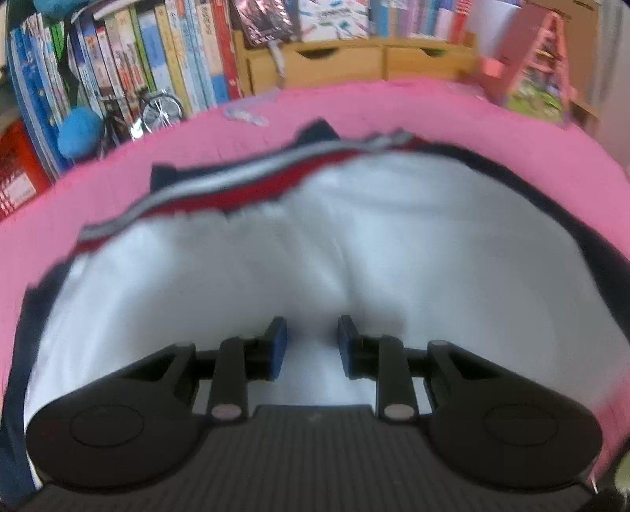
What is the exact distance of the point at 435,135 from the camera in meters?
0.31

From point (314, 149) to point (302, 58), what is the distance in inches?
11.20

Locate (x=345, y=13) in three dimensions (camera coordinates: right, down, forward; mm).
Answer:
(51, -385, 348)

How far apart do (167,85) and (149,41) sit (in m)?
0.09

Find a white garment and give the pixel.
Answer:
(315, 252)

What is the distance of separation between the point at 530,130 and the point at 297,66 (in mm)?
382

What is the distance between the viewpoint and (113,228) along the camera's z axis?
0.18m

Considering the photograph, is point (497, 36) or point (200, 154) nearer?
point (200, 154)

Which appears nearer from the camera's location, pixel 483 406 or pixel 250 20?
pixel 483 406

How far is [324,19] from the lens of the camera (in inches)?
13.77

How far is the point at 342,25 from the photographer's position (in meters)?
0.36

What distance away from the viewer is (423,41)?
42.6cm

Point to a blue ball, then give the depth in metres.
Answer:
[79,131], 0.284 metres

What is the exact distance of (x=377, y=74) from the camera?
432 mm

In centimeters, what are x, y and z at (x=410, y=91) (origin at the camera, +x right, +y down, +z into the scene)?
(15.9, -27.0, 41.1)

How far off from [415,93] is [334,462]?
0.50m

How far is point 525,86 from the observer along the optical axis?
1.148 ft

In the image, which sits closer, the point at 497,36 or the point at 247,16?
the point at 247,16

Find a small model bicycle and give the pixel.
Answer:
(154, 110)

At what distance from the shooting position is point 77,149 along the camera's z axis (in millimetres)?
296

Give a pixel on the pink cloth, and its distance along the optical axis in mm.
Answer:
[472,117], 349 mm
